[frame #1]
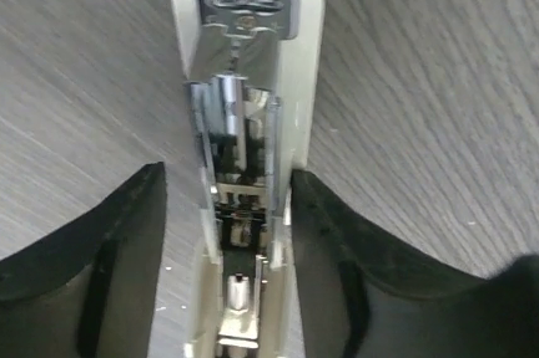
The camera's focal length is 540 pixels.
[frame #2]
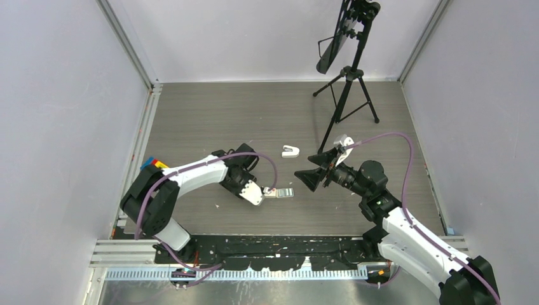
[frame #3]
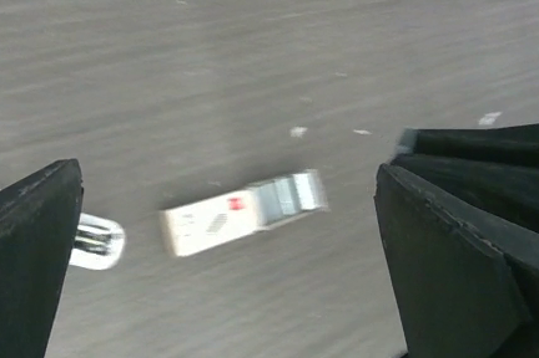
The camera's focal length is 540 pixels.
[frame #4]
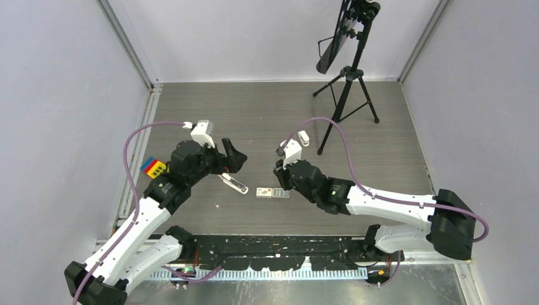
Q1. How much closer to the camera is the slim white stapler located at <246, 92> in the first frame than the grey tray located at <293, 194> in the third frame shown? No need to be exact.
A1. 29 cm

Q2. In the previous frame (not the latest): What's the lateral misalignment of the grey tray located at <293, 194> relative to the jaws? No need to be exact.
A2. right 5 cm

